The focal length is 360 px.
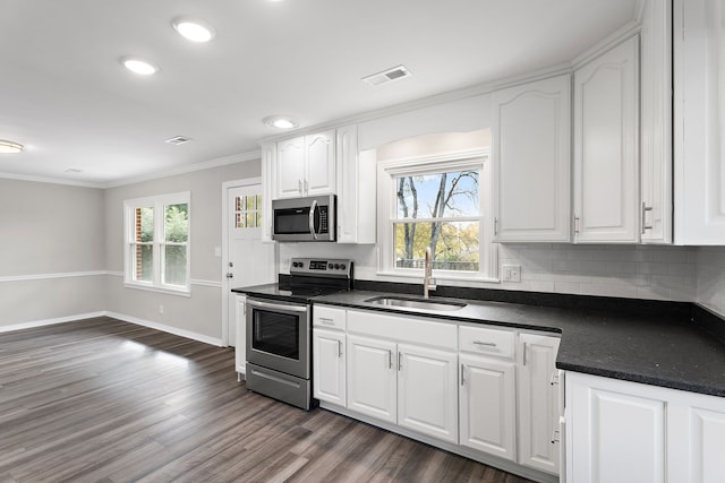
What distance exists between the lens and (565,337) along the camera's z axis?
1.63 metres

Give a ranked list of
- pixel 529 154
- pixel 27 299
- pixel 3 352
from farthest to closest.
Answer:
pixel 27 299, pixel 3 352, pixel 529 154

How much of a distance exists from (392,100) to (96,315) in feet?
21.8

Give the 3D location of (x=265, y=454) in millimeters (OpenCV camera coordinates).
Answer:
(-618, 1358, 2279)

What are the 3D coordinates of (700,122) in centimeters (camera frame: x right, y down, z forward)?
(118, -41, 125)

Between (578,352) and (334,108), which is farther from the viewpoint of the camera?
(334,108)

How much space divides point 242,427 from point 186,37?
2534mm

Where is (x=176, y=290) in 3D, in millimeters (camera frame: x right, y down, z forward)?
(-2699, 705, 5176)

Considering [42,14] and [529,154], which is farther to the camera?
[529,154]

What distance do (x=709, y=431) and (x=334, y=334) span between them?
80.6 inches

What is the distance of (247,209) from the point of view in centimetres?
436

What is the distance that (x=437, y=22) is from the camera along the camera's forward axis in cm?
176

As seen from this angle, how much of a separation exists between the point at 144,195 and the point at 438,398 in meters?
5.55

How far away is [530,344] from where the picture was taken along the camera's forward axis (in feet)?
6.35

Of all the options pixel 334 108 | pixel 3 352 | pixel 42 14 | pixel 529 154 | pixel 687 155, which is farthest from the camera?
pixel 3 352

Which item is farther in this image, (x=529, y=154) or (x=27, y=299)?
(x=27, y=299)

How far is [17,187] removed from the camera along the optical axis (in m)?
5.49

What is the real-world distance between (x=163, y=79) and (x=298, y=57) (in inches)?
37.8

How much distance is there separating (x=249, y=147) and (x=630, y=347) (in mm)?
3846

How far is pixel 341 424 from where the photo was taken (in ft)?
8.67

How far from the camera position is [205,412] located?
2844 millimetres

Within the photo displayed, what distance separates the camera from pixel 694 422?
1098mm

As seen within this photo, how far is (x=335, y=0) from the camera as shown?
1.59 meters
